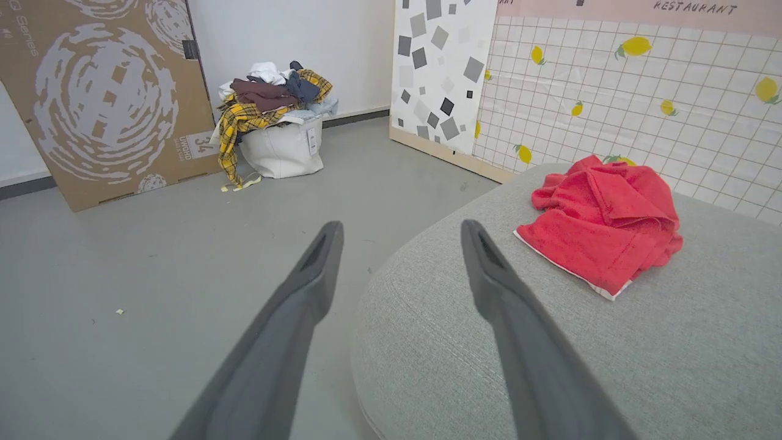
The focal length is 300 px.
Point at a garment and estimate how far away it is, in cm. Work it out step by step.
Pixel: (270, 96)
Opposite edges: (236, 93), (296, 103)
Span in pixels = sqrt((296 - 236)**2 + (103 - 93)**2) = 61 px
Actual span ~ 21.5 cm
Depth = focal length * actual span / span in pixels = 300 * 21.5 / 61 = 105.7 cm
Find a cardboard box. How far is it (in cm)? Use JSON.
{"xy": [101, 78], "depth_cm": 91.2}
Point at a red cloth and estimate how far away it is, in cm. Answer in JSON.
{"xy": [603, 234], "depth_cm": 28.7}
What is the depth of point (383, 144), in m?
1.64
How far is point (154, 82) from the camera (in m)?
1.01
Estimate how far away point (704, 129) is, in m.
0.75
